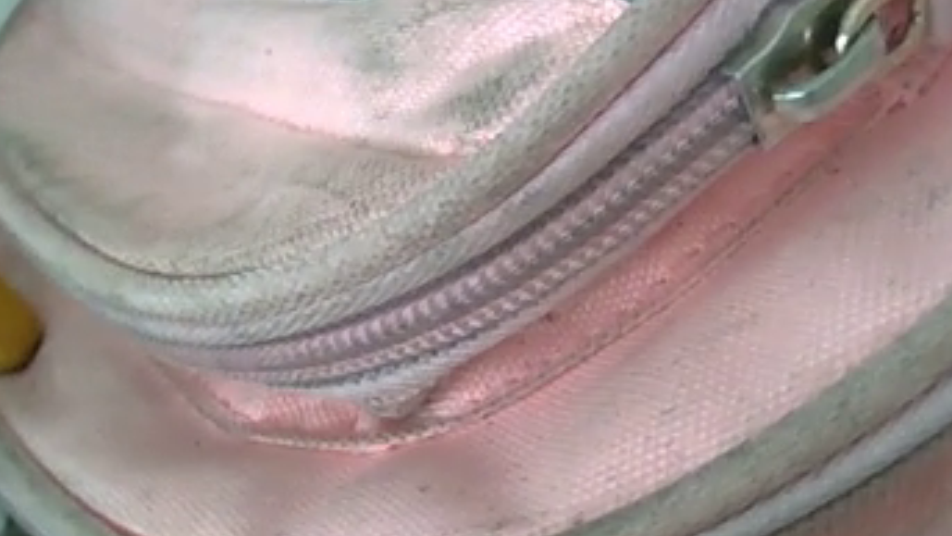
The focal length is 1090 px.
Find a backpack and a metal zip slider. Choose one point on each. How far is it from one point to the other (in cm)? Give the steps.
Backpack: pixel (670, 259), depth ~ 9.4 cm
Metal zip slider: pixel (831, 45), depth ~ 8.5 cm
Offset across the image ~ 1.9 cm
Depth offset = 9.4 - 8.5 = 0.9 cm
Straight-line distance = sqrt(offset across the image**2 + depth offset**2) = sqrt(1.9**2 + 0.9**2) = 2.1 cm
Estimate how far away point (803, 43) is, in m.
0.085
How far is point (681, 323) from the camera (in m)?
0.094
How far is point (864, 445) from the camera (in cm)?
8.4
